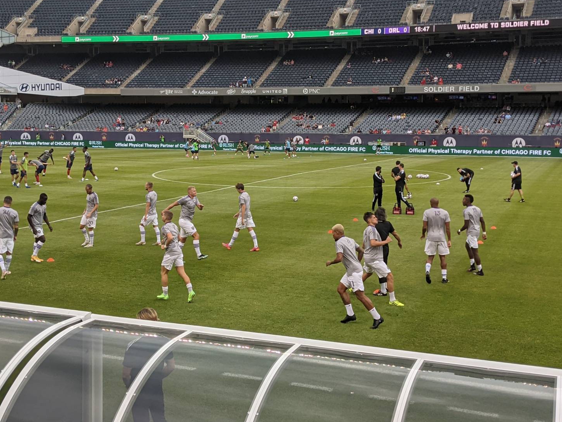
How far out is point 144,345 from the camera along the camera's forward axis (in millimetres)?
5331

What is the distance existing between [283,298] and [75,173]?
2831 cm

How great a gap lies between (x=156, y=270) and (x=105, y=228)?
6.13 metres

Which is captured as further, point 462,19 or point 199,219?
point 462,19

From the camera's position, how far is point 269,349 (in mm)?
5191

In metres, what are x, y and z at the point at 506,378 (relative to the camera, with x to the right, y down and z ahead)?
(1.66, 1.22, 4.67)

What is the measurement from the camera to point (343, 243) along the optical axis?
1117 centimetres

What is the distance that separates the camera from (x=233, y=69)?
247ft

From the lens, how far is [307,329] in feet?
35.7

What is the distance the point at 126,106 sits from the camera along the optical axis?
7807 centimetres

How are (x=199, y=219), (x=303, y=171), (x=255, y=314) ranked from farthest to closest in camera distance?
(x=303, y=171) > (x=199, y=219) > (x=255, y=314)

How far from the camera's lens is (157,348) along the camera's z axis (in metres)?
5.26

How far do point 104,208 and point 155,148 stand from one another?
133 feet

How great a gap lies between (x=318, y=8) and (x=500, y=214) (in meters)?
57.7

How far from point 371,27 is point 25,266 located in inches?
2364

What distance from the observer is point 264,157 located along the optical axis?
5231cm

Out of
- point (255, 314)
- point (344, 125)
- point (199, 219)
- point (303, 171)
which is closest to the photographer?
point (255, 314)

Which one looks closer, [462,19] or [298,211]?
[298,211]

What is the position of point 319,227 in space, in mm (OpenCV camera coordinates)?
(1249, 529, 20501)

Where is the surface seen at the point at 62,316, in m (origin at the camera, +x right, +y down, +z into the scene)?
(-2.02, 0.97, 5.73)

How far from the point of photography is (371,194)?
28386 millimetres

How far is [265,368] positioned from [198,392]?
0.57 meters

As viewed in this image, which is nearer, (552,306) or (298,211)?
(552,306)
